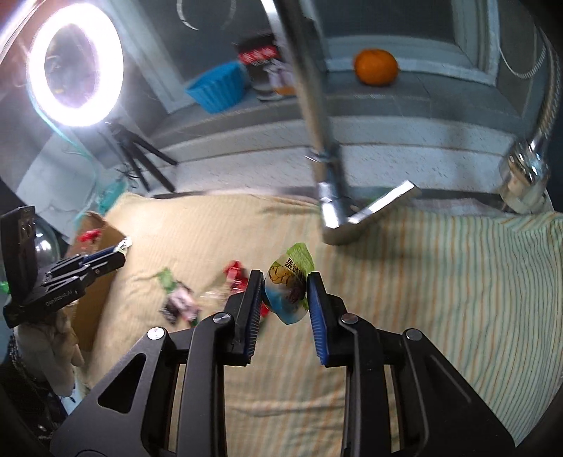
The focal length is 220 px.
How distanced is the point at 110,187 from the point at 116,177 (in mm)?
39

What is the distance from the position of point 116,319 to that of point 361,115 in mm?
505

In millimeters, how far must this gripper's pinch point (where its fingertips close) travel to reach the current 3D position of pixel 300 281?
25

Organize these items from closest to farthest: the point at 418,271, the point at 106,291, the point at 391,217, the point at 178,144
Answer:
the point at 418,271 < the point at 391,217 < the point at 106,291 < the point at 178,144

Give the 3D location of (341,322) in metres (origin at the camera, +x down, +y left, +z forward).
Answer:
(0.038, -0.022, 0.074)

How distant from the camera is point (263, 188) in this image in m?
0.332

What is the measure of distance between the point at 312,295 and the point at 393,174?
25.2 cm

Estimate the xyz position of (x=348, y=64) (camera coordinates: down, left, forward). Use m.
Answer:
(-0.290, -0.121, 0.307)

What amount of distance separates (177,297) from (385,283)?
226 millimetres

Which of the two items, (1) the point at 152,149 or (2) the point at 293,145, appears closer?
(2) the point at 293,145

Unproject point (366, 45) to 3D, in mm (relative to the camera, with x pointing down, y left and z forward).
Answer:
(-334, -158, 283)

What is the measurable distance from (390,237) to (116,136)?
477 mm

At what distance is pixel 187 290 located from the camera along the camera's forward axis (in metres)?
0.233

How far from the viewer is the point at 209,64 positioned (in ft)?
1.210

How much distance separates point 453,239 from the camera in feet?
0.548

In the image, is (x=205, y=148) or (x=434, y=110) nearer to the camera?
(x=434, y=110)

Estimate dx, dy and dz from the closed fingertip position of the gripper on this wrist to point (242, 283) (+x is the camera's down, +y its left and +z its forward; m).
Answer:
(0.026, 0.042, 0.084)

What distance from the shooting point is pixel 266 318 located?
0.195 m

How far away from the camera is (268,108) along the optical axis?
31.9 cm

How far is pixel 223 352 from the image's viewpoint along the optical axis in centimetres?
6.3

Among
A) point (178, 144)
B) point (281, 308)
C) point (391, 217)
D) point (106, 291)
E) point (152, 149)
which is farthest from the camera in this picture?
point (178, 144)

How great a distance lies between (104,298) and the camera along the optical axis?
272 millimetres

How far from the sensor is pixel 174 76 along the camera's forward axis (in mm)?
394

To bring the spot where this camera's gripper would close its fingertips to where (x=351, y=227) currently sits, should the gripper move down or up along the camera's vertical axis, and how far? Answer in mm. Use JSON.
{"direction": "up", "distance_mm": 32}

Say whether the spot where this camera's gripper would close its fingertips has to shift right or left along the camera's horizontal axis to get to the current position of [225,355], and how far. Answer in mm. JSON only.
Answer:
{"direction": "left", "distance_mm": 21}

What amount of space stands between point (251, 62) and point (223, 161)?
0.674ft

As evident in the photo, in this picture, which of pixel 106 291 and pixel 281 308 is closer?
pixel 281 308
